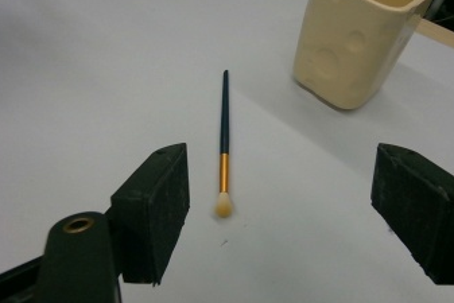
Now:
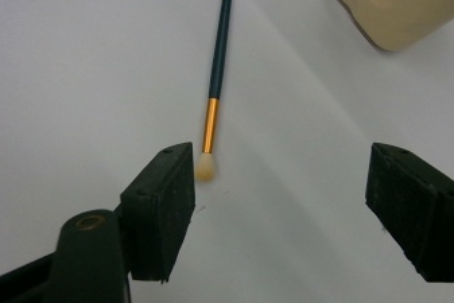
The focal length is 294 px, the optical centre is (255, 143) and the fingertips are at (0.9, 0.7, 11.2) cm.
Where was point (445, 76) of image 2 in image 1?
[399, 123]
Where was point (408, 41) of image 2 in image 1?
[358, 97]
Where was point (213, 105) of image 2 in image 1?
[224, 158]
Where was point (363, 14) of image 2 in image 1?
[321, 89]
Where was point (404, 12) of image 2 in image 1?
[346, 75]
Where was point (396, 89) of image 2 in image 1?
[365, 135]
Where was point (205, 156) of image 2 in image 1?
[223, 195]
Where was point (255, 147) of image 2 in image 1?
[263, 187]
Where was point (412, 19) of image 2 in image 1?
[353, 78]
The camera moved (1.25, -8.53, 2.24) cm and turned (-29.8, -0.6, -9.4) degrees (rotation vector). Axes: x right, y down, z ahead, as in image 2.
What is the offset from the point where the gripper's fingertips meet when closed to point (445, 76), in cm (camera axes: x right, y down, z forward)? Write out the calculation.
In image 1: (399, 123)
Lens distortion: small
Without the rotation = (399, 123) rotated by (29.8, 0.6, 9.4) degrees = (444, -21)
Parallax in y = -21 - 76 = -97 px
Pixels from centre = -21 - 143 = -164 px
Depth = (focal length * move down - pixels from centre * move ahead) / parallax = (294 * (-8.53) - (-164) * 2.24) / (-97) = (-2507.82 - (-367.36)) / (-97) = -2140.46 / (-97) = 22.1 cm
Right of the camera = (x - centre x) * depth / focal length = (445 - 255) * 22.1 / 294 = 14.3 cm
Down from the camera = (y - centre y) * depth / focal length = (76 - 143) * 22.1 / 294 = -5.0 cm
From the fingertips = (right, down, depth) - fingertips = (14.3, -5.0, 22.1) - (0.9, 0.7, 11.2) = (13.4, -5.7, 10.9) cm
Between the fingers? no
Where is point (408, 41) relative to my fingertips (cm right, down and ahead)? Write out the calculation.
In image 1: (358, 97)
Lens distortion: small
Without the rotation = (358, 97) rotated by (29.8, 0.6, 9.4) degrees = (410, -67)
Parallax in y = -67 - 41 = -108 px
Pixels from centre = -67 - 143 = -210 px
Depth = (focal length * move down - pixels from centre * move ahead) / parallax = (294 * (-8.53) - (-210) * 2.24) / (-108) = (-2507.82 - (-470.4)) / (-108) = -2037.42 / (-108) = 18.9 cm
Right of the camera ~ 10.0 cm
Down from the camera ~ -6.7 cm
From the fingertips = (right, down, depth) - fingertips = (10.0, -6.7, 18.9) - (0.9, 0.7, 11.2) = (9.1, -7.4, 7.7) cm
Between the fingers? no
